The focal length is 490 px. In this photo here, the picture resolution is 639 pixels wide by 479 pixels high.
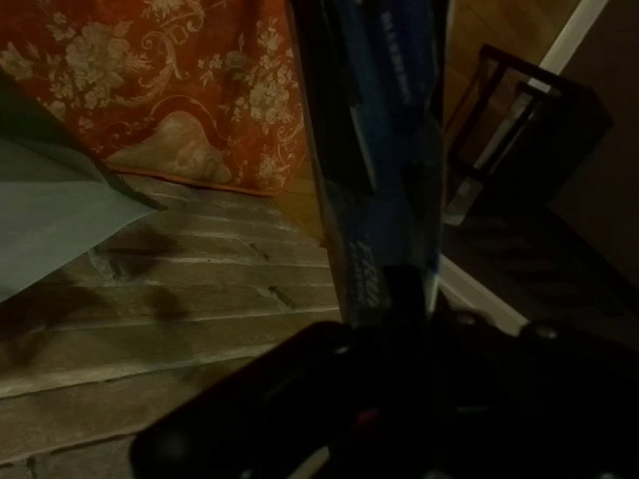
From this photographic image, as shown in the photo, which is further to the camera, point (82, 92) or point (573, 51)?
point (573, 51)

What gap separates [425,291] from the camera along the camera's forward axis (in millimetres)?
160

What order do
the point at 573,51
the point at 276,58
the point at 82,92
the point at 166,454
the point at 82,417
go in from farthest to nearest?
the point at 573,51
the point at 276,58
the point at 82,92
the point at 82,417
the point at 166,454

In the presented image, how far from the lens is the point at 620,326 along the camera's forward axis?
203.7cm

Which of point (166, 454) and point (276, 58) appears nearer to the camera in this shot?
point (166, 454)

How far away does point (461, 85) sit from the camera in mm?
2049

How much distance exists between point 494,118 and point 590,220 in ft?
2.053

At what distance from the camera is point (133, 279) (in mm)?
543

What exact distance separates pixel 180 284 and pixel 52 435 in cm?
20.1

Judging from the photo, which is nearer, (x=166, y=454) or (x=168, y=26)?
(x=166, y=454)

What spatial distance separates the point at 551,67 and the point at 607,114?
479 millimetres

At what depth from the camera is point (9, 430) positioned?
0.403m

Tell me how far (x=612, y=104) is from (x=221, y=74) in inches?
80.07

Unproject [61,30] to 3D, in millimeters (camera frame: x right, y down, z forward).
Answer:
(-329, -267, 625)

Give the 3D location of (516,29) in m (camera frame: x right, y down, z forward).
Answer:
(0.833, -0.890, 2.075)

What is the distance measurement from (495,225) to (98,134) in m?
2.071

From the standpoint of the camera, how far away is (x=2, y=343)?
434mm

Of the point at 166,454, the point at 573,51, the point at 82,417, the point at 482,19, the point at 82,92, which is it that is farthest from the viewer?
the point at 573,51

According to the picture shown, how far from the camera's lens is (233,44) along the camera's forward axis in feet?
2.528

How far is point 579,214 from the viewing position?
220.8 centimetres

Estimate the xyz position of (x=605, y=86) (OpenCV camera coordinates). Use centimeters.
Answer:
(128.7, -68.8, 220.3)

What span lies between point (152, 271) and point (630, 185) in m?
2.145

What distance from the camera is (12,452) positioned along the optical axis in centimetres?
39.4
